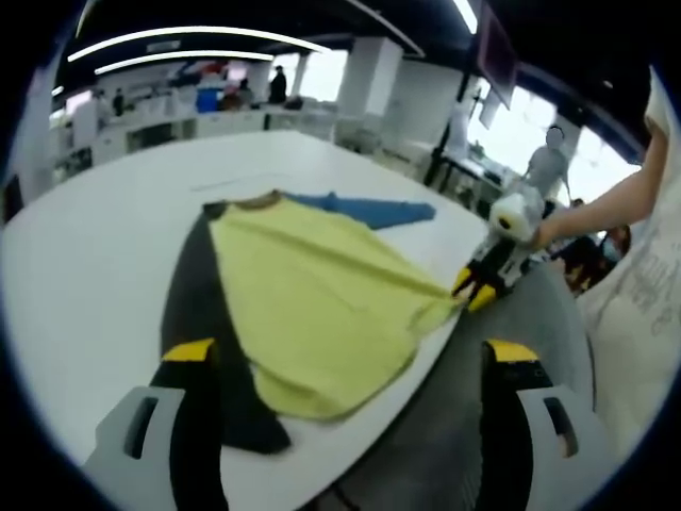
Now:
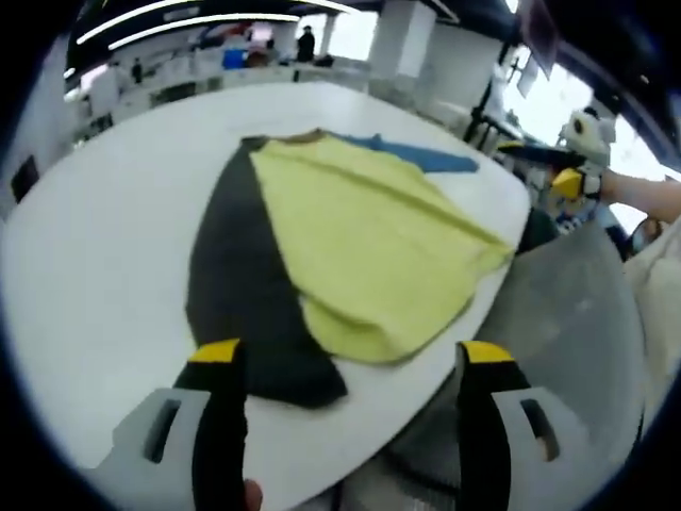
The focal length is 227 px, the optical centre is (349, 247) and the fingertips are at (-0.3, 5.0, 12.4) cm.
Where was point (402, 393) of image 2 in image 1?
[342, 444]
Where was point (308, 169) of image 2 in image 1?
[261, 237]
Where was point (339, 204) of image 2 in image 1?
[287, 275]
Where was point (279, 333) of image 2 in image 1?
[232, 394]
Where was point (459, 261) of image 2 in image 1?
[401, 321]
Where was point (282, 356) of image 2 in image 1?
[235, 412]
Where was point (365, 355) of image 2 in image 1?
[307, 412]
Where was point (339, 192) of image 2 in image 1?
[289, 259]
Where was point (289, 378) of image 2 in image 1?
[241, 429]
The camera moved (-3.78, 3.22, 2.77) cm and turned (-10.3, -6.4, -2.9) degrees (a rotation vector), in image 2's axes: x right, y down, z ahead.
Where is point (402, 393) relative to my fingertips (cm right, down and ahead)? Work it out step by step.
Same point in image 1: (342, 444)
Lens distortion: too large to triangulate
Depth ≈ 14.6 cm
Right of the camera ≈ 4.2 cm
Down from the camera ≈ 11.3 cm
From the fingertips = (right, down, depth) - fingertips = (4.2, 11.3, 14.6) - (-0.3, 5.0, 12.4) = (4.5, 6.3, 2.2) cm
Is that point where the fingertips would close? no
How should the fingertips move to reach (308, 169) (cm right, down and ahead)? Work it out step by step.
Same point in image 1: (261, 237)
Lens distortion: too large to triangulate
Depth ≈ 31.6 cm
Right of the camera ≈ -6.0 cm
Down from the camera ≈ -11.5 cm
From the fingertips = (right, down, depth) - fingertips = (-6.0, -11.5, 31.6) - (-0.3, 5.0, 12.4) = (-5.7, -16.5, 19.2) cm
Is that point where the fingertips would close? no
